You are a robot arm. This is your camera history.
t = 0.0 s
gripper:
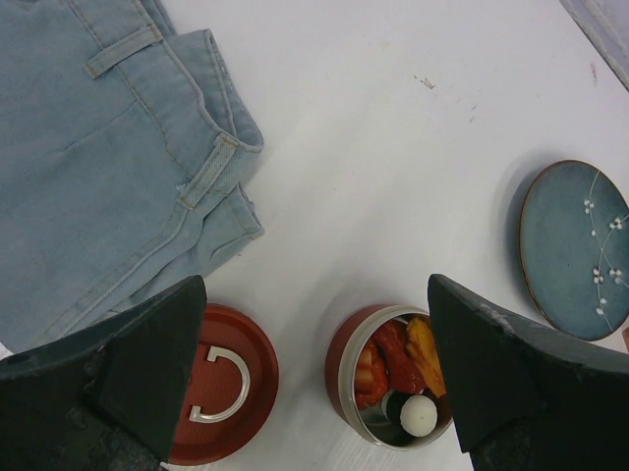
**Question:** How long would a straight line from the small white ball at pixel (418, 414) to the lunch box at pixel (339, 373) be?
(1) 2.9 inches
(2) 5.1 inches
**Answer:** 1

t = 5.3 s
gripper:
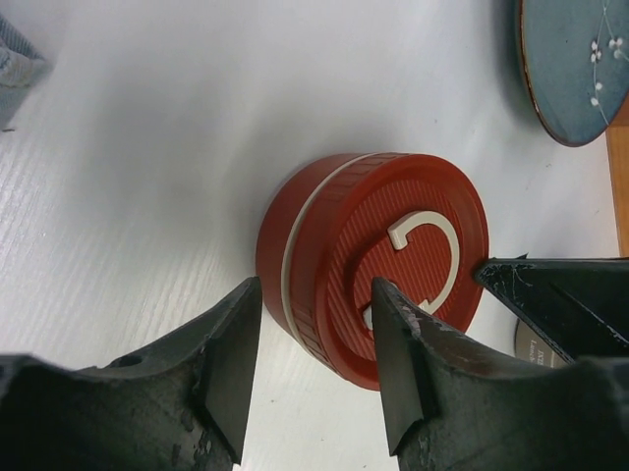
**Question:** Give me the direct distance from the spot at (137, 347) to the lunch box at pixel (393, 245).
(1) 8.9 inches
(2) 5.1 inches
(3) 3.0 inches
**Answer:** 2

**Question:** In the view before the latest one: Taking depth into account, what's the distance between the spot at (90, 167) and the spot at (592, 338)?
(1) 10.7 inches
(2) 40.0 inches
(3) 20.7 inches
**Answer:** 3

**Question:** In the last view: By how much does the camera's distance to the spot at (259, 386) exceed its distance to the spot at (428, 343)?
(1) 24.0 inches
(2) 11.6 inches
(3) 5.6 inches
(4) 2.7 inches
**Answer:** 3

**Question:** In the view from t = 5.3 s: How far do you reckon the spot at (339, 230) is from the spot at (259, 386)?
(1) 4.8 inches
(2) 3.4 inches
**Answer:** 1

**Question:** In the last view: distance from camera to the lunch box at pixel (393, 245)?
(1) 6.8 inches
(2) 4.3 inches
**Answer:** 1

